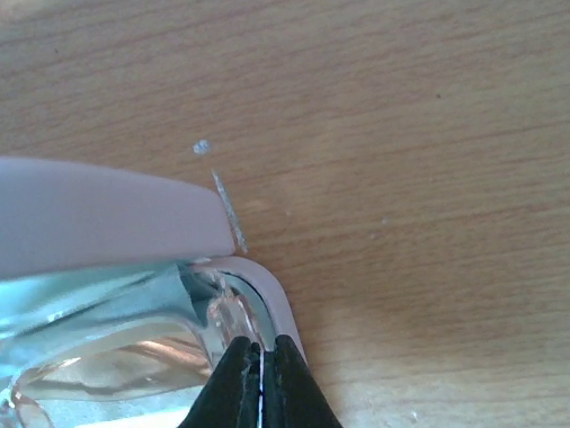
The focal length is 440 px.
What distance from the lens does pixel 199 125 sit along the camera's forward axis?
120mm

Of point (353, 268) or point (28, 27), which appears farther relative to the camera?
point (28, 27)

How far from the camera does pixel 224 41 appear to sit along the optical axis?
0.382 ft

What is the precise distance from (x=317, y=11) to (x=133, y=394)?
0.117 m

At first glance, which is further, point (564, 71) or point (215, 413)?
point (564, 71)

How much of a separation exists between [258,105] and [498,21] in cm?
5.8

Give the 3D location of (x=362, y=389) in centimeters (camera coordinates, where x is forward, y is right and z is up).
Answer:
(11.3, 1.9, -4.4)

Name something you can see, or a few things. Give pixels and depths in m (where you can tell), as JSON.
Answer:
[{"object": "sunglasses", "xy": [65, 385], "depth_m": 0.122}, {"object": "crumpled light blue cloth", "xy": [65, 301]}]

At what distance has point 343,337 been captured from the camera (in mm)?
114

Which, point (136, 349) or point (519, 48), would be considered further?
point (136, 349)

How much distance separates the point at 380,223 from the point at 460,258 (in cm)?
2.0

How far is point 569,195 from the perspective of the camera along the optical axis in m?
0.098

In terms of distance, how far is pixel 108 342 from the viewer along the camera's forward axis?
0.386 feet

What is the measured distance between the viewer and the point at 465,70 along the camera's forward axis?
4.01 inches

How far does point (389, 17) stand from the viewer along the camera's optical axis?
10.5 cm

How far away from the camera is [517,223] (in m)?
0.101

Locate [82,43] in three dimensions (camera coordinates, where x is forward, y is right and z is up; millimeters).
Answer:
(128, -61, 52)
